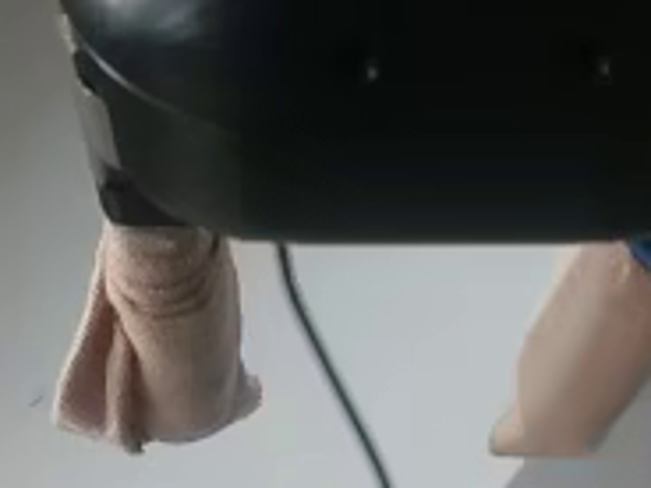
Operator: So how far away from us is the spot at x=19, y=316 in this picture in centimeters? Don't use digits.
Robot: One hundred forty-eight centimetres.
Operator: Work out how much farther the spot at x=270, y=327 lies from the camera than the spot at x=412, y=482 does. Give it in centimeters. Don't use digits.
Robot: Twenty-two centimetres.
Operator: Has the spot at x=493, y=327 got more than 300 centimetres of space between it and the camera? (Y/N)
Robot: N.
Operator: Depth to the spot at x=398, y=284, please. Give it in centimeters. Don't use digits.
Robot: One hundred thirty-two centimetres.
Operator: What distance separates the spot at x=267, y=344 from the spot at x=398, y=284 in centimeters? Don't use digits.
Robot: Eighteen centimetres.
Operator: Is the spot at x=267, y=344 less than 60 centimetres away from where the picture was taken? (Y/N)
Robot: N.
